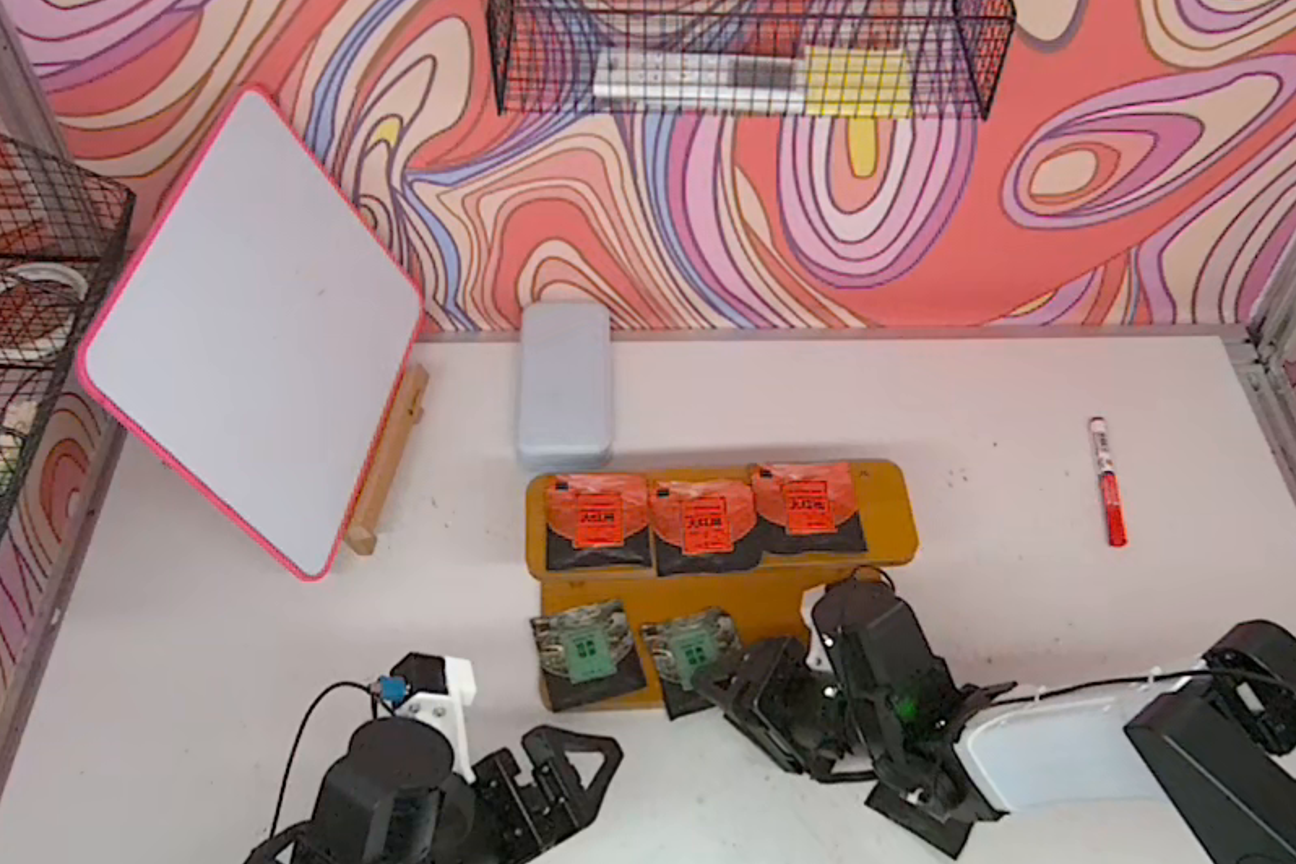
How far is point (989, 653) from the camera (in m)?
1.00
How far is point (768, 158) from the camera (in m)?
1.11
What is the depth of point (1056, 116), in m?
1.08
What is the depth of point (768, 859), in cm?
88.5
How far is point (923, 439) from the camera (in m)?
1.14
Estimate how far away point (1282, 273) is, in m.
1.21
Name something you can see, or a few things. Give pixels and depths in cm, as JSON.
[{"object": "white plastic box", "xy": [567, 346], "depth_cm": 119.3}, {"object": "wooden whiteboard stand", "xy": [392, 468], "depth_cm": 105.4}]
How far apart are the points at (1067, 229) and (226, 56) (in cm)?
79.9
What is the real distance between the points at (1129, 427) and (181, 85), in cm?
92.6
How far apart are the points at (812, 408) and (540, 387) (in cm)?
26.9
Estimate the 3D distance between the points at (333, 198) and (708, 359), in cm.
39.5
